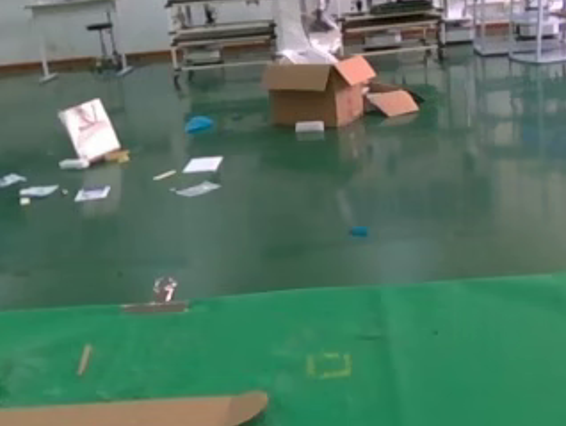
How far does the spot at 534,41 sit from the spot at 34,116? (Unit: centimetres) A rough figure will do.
The estimated distance from the spot at 534,41 to the spot at 34,116 is 455 centimetres.
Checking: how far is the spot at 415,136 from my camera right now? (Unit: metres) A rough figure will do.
The distance from the camera to the spot at 415,136 is 4.30 metres.
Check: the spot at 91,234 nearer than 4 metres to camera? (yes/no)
Yes.
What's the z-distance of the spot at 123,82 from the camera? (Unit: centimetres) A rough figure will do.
Measured from the camera, the spot at 123,82 is 654 centimetres away.
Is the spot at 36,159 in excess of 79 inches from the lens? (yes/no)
Yes.
